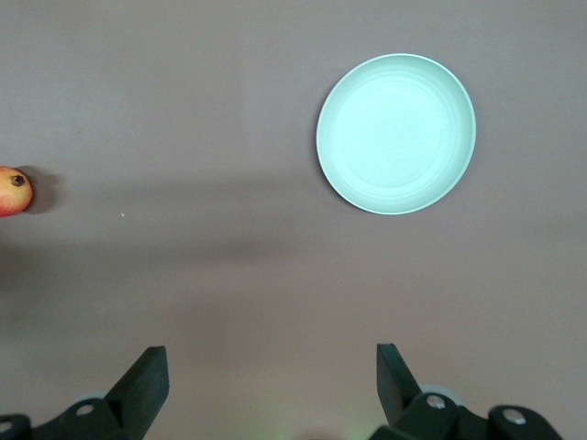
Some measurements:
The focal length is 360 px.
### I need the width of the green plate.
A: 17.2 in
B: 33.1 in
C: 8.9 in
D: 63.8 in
C

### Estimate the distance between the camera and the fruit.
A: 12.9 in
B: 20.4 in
B

